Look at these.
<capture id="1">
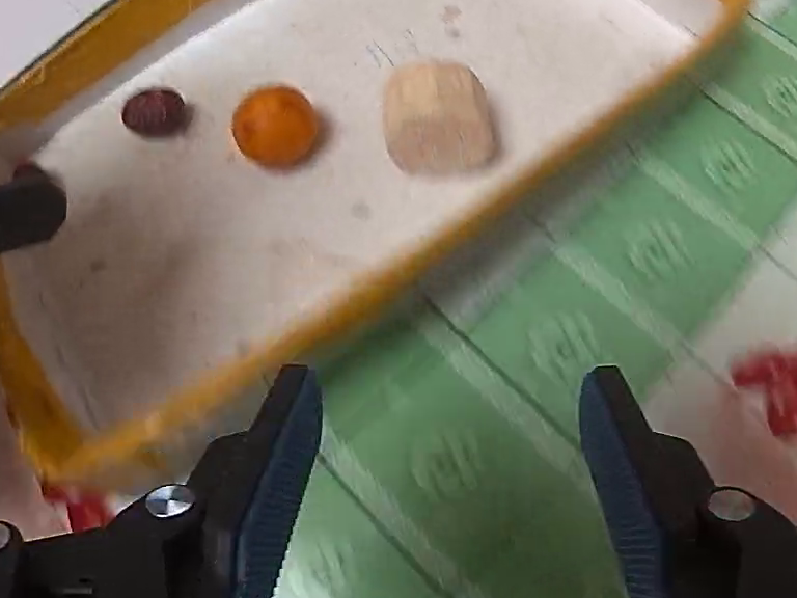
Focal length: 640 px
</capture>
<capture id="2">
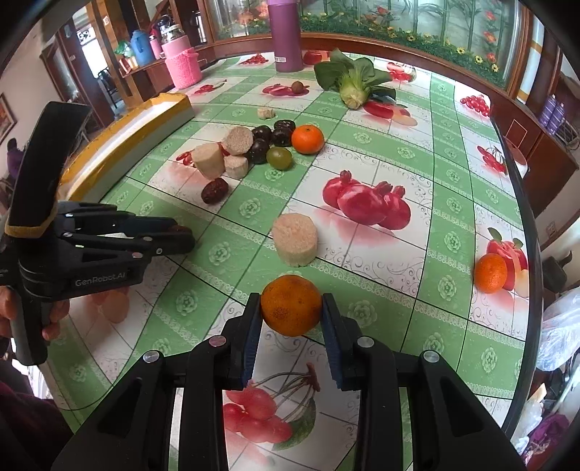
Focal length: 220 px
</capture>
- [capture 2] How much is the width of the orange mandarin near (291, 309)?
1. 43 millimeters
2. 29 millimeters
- 2
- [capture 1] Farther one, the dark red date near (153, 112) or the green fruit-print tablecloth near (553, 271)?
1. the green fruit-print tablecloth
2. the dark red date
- 2
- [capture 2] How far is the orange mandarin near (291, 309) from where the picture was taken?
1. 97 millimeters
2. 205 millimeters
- 1
